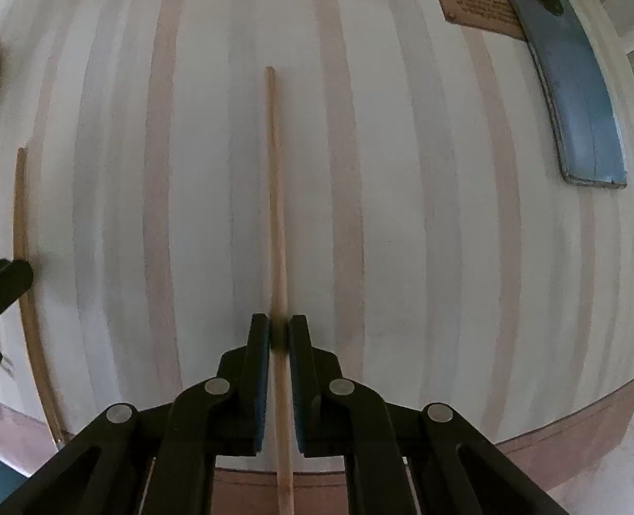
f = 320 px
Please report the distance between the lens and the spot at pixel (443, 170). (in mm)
156 mm.
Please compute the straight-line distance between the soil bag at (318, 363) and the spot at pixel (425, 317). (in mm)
Not in view.
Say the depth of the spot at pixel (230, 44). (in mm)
147 mm.
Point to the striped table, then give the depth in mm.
(409, 150), 154 mm
